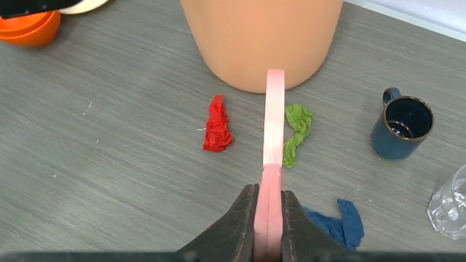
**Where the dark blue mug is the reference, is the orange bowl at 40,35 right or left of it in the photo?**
Left.

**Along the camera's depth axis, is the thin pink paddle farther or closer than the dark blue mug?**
Closer.

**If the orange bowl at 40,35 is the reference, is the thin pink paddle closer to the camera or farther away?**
Closer.

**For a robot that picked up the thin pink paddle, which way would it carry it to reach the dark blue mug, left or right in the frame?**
Right.

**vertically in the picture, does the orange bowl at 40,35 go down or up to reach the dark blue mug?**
Down.

